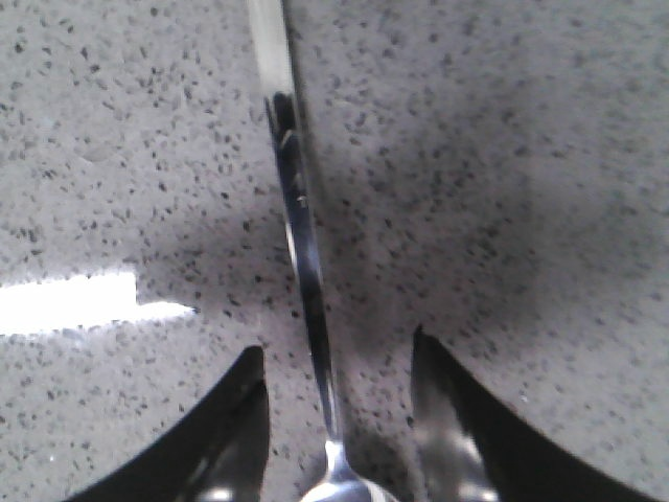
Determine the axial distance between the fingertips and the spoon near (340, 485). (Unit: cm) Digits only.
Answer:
2.1
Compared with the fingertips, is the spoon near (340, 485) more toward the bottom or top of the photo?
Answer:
bottom
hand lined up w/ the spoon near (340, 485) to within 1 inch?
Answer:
no
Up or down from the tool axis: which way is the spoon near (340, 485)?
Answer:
down
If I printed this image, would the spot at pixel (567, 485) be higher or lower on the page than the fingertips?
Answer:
lower
